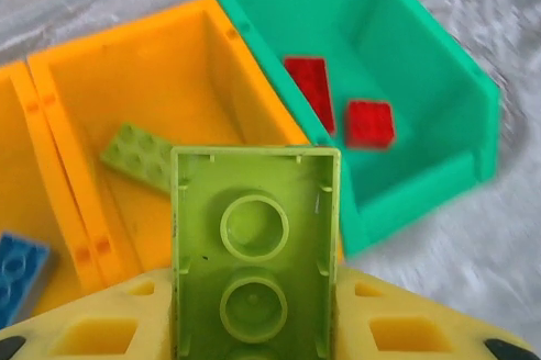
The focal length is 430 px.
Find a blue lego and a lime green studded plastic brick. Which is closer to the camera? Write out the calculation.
Blue lego: pixel (2, 296), depth ≈ 23.9 cm
Lime green studded plastic brick: pixel (254, 209), depth ≈ 8.3 cm
Compare the depths: 8.3 < 23.9
Answer: lime green studded plastic brick
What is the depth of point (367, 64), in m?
0.34
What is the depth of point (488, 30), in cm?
38.3
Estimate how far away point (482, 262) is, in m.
0.29
